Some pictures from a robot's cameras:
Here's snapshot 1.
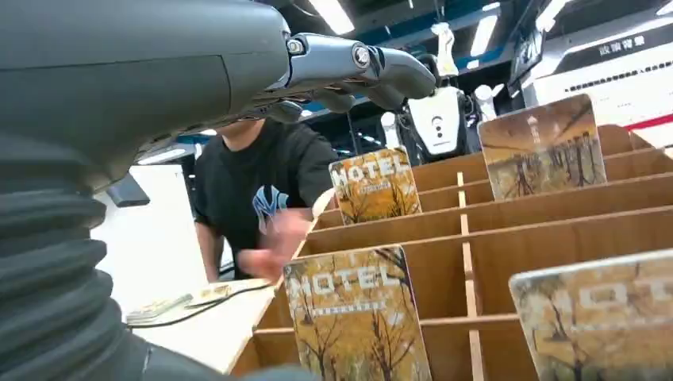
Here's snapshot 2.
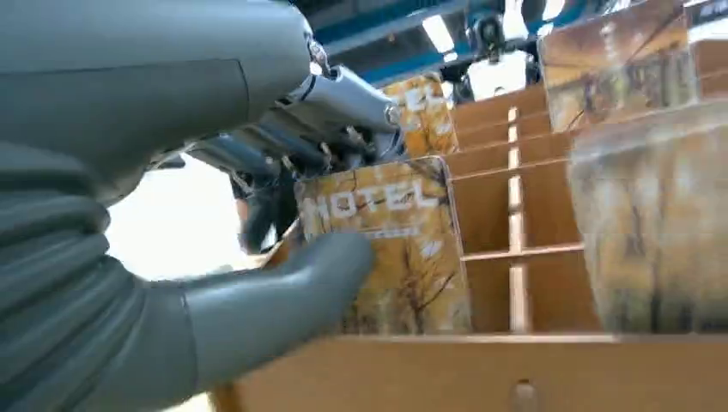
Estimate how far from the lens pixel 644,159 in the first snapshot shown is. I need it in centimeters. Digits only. 13.8
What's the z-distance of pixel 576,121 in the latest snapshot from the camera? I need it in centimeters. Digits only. 13.8
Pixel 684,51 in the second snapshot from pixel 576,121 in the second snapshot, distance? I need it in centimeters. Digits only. 3.9
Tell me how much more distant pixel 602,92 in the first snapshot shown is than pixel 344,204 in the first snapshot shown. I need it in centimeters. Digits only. 150.1
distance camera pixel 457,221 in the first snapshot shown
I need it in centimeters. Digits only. 13.7
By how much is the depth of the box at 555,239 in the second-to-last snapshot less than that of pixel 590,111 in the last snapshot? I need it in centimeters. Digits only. 2.4
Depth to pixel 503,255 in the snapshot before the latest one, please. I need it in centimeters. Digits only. 11.7
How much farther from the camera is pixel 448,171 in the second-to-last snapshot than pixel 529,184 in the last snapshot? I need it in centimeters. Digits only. 5.6
